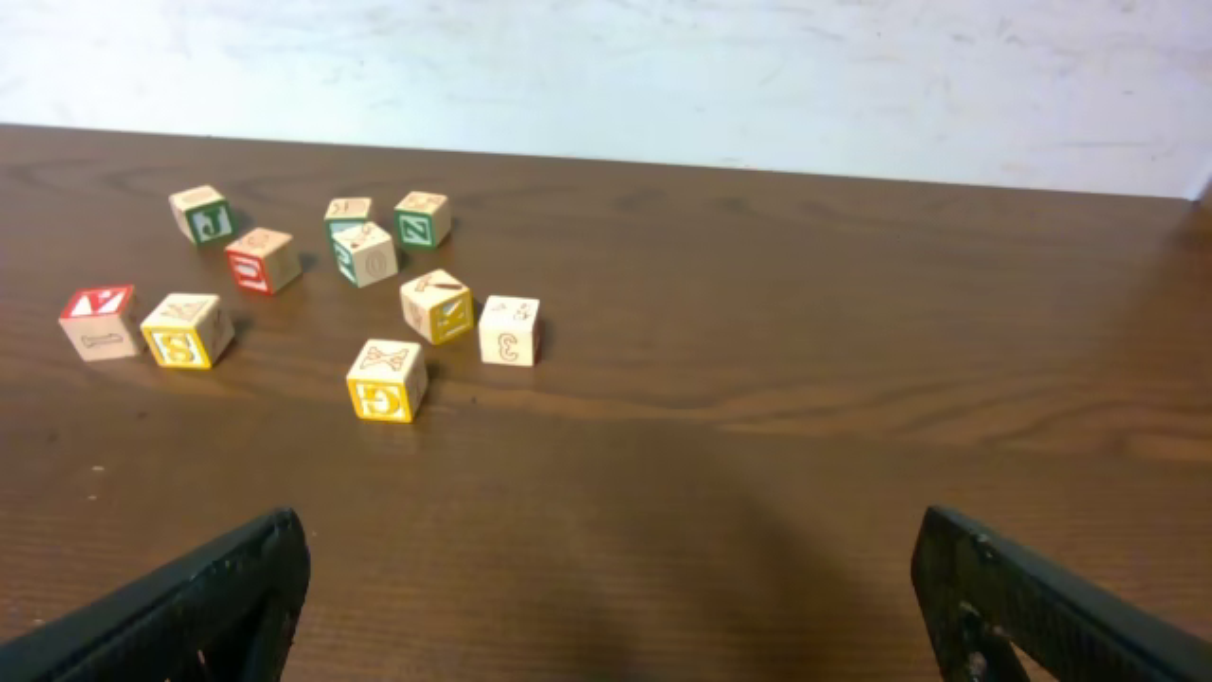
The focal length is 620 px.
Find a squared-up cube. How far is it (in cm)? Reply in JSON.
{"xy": [389, 379], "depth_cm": 30.4}
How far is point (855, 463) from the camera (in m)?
0.313
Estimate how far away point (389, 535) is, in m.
0.269
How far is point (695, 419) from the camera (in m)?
0.332
